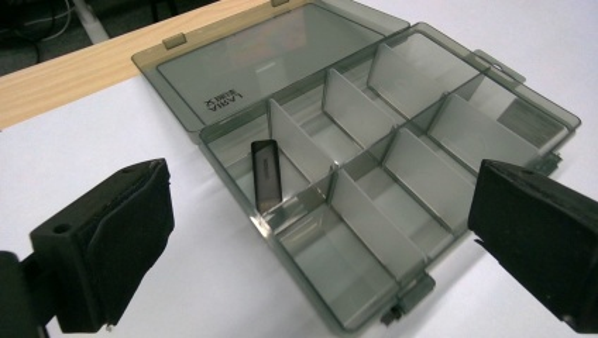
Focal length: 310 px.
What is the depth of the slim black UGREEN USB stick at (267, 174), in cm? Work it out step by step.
True size ≈ 1.6 cm
Endpoints: (255, 176), (280, 174)
Size in pixels = √((280 - 255)² + (176 - 174)²) = 25 px
Distance from the camera = focal length × true size / size in pixels = 310 × 1.6 / 25 = 19.8 cm
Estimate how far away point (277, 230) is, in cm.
17.9
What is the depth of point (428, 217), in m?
0.19
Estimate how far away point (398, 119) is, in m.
0.23
